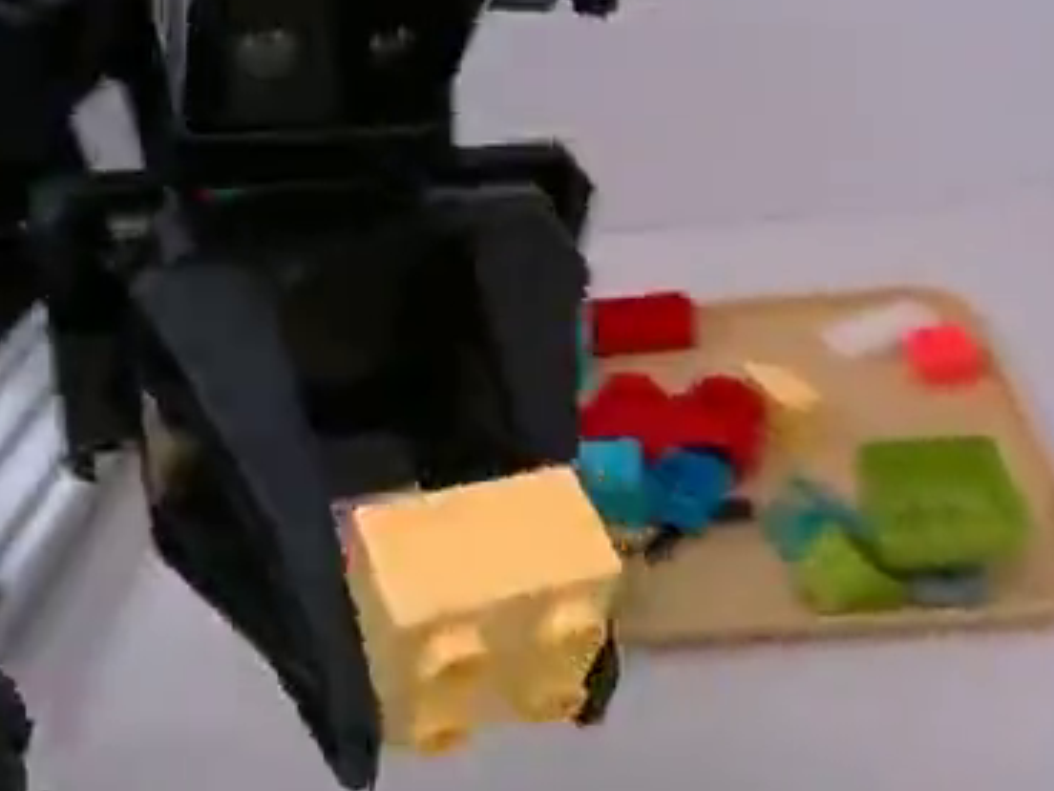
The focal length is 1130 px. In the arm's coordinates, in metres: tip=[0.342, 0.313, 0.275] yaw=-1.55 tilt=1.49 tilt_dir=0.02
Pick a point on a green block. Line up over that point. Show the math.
Green block: at (940, 502)
Where the gripper would land: below the picture
Offset right in the picture ≈ 0.144 m
Offset up in the picture ≈ 0.325 m
Picture right, in the arm's axes = (cos(yaw), sin(yaw)) = (cos(-1.55), sin(-1.55)) = (0.021, -1.000)
Picture up, in the arm's axes = (-sin(yaw), cos(yaw)) = (1.000, 0.021)
Move = offset right × picture right + offset up × picture up = 0.144 × (0.021, -1.000) + 0.325 × (1.000, 0.021) = (0.328, -0.137) m
New position = tip + move = (0.342, 0.313) + (0.328, -0.137) = (0.670, 0.176) m
Length of the move = √(0.328² + (-0.137)²) = 0.355 m
Lined up before moving (within 0.02 m)? 0.355 ≥ 0.02, so no
